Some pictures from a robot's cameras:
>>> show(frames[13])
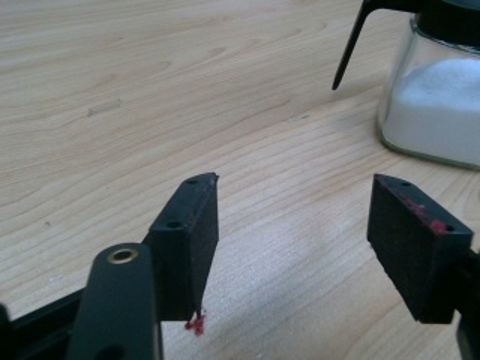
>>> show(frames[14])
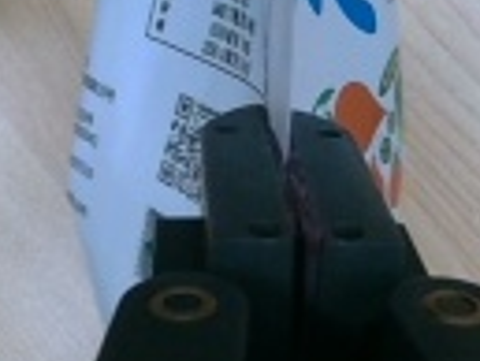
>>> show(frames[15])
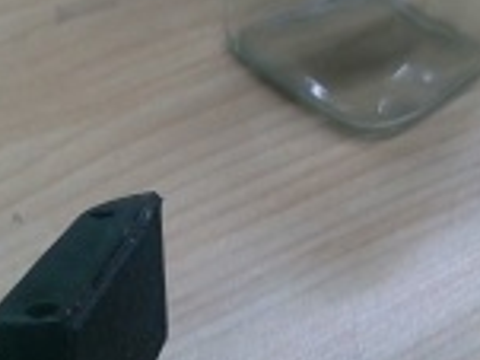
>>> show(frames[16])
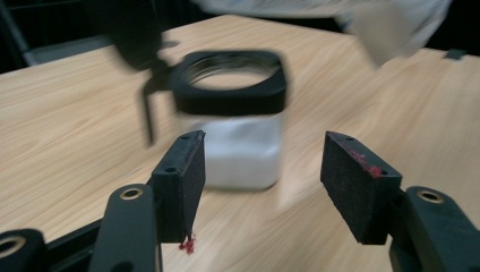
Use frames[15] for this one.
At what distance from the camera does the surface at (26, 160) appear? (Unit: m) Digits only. 0.190
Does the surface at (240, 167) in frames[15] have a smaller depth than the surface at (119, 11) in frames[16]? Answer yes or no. no
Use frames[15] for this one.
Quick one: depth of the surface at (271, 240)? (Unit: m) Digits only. 0.171
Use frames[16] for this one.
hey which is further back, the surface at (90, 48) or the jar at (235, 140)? surface at (90, 48)
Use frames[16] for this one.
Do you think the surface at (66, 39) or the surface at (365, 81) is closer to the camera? surface at (365, 81)
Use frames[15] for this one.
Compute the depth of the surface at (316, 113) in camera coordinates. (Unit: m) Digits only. 0.203
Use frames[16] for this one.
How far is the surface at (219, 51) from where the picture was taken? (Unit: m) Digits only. 0.187
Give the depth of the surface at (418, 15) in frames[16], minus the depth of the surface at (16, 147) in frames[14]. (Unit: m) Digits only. -0.131
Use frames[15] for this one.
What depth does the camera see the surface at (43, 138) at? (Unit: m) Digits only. 0.196
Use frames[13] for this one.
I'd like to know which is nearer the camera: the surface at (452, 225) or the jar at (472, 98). surface at (452, 225)
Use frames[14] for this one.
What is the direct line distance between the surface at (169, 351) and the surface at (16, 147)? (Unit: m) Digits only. 0.216
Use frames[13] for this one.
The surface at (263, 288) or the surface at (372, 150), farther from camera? surface at (372, 150)
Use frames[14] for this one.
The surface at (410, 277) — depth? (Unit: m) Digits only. 0.080
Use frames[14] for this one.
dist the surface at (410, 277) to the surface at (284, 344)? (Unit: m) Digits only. 0.014
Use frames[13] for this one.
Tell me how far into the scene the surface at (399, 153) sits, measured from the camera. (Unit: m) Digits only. 0.187
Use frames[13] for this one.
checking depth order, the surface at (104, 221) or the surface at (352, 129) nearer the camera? surface at (104, 221)
